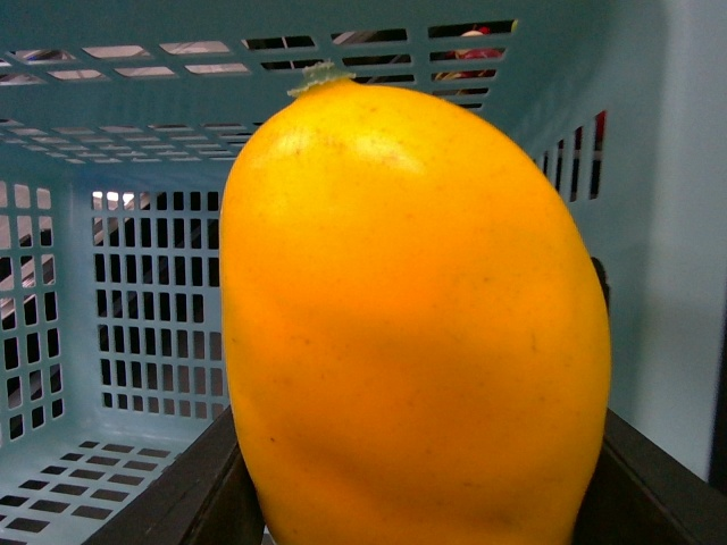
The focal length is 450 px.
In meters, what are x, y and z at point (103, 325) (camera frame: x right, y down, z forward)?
(-0.204, 0.037, 0.352)

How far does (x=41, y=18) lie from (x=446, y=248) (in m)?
0.15

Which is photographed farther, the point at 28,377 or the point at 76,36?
the point at 28,377

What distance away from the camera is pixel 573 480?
6.7 cm

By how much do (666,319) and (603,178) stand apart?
45mm

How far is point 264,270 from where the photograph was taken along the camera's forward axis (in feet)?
0.20

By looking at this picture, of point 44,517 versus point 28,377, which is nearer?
point 44,517

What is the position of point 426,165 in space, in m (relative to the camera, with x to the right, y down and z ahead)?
(0.008, -0.015, 0.060)

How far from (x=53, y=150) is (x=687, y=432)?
340mm

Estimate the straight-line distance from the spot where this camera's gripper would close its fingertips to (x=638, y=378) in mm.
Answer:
61

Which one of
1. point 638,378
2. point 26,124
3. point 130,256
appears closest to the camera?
point 638,378

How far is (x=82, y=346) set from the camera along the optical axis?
34.9cm

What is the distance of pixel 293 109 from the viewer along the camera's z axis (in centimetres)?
6.8

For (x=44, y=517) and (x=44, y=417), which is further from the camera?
(x=44, y=417)

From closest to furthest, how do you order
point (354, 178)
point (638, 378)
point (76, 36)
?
point (354, 178)
point (638, 378)
point (76, 36)

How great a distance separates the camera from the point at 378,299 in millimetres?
58

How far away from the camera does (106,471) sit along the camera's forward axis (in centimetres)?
30.3

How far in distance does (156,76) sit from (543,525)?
18.3cm

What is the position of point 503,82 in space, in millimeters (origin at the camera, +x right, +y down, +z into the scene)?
(49, -68, 156)

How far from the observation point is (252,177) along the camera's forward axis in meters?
0.07

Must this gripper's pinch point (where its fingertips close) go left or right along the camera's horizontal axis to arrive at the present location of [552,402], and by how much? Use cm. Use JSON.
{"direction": "right", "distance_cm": 1.8}

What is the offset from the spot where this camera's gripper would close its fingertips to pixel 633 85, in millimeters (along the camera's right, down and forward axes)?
(58, -70, 9)

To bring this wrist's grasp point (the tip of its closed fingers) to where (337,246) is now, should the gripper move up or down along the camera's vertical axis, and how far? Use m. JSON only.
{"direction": "up", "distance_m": 0.027}

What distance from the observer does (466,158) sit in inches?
2.42

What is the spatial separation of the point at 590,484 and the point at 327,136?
71 millimetres

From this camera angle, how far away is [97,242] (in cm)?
34.4

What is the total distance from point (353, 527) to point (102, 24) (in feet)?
0.50
